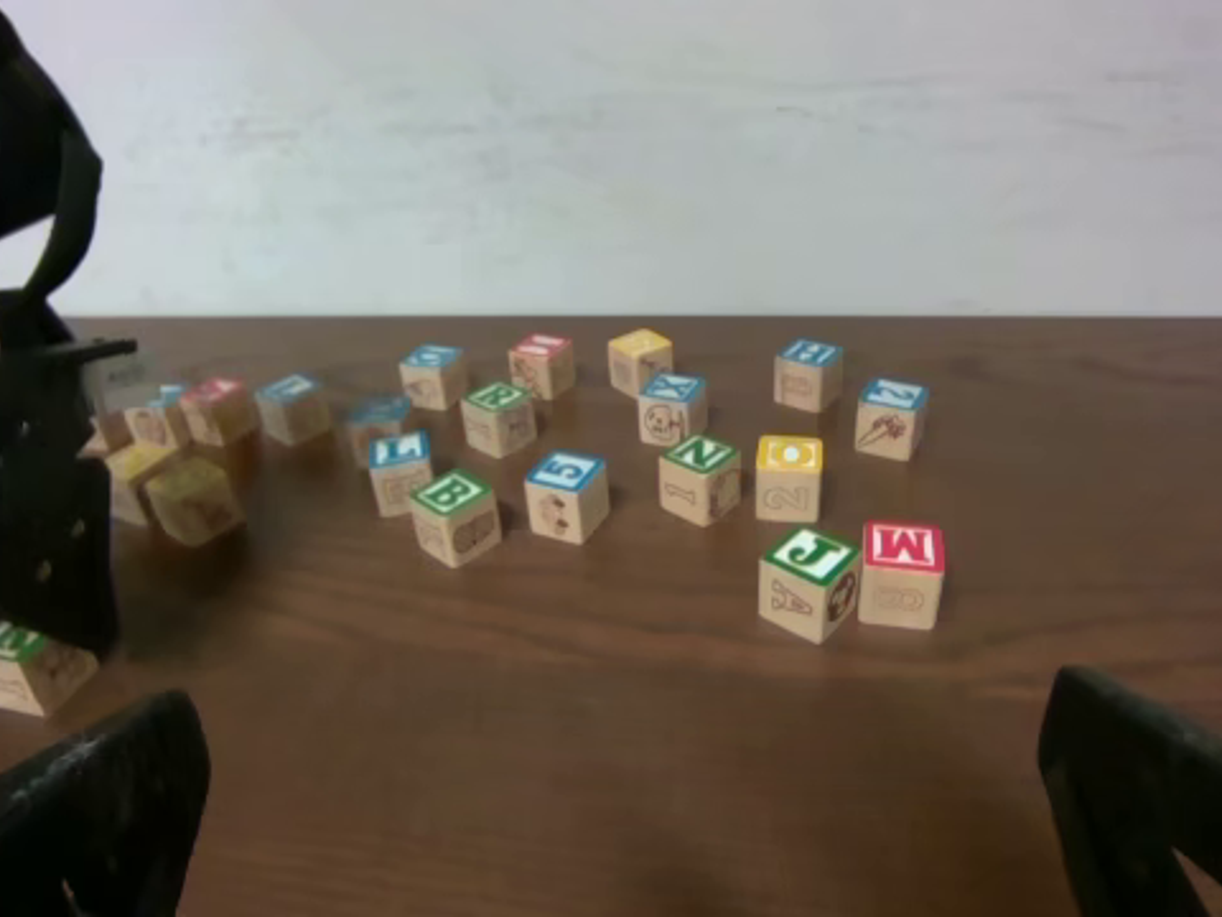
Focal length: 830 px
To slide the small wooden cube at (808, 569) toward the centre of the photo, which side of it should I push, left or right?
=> right
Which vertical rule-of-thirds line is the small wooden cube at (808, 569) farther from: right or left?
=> left
